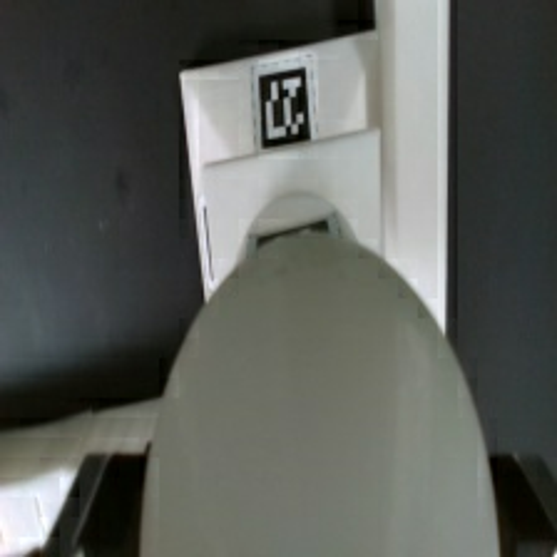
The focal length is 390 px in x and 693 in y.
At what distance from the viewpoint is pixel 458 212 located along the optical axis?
193 mm

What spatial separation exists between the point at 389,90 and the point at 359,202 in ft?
0.16

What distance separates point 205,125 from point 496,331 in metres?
0.16

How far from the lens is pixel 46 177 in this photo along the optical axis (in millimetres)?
182

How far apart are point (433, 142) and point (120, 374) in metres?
0.16

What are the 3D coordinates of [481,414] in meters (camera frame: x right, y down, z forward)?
(0.108, 0.043, 0.214)

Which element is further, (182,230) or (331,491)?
(182,230)

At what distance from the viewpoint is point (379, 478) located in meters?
0.07

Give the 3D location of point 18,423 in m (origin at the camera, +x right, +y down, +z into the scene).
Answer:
(-0.136, 0.043, 0.203)

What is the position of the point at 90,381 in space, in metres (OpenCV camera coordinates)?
(-0.098, 0.031, 0.201)

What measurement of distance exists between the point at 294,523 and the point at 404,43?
118 millimetres

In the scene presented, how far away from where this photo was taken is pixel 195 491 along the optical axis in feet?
0.21

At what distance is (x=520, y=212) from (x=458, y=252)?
3.2 cm

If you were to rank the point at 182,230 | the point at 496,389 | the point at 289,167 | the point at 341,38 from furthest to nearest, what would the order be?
the point at 496,389, the point at 182,230, the point at 341,38, the point at 289,167

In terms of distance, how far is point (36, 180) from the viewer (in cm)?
18.2

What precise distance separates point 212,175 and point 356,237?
47 millimetres

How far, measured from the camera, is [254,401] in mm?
68

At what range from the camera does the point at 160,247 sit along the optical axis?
190 millimetres

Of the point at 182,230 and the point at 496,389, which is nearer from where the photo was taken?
the point at 182,230

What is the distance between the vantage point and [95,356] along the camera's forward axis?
0.20m

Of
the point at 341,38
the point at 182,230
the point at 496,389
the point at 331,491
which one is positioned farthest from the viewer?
the point at 496,389

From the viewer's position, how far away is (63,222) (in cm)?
18.6

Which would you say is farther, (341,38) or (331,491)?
(341,38)
